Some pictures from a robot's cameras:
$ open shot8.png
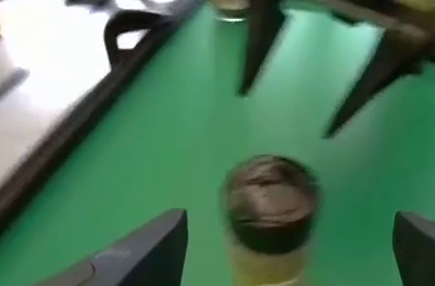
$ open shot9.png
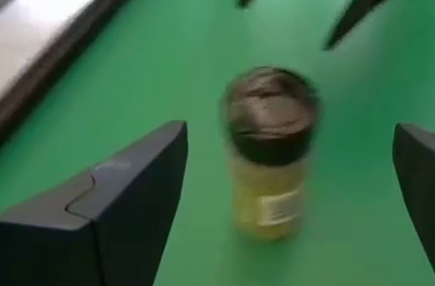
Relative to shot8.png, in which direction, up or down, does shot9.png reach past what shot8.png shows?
down
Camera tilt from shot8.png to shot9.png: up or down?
down
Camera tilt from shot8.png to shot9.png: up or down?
down
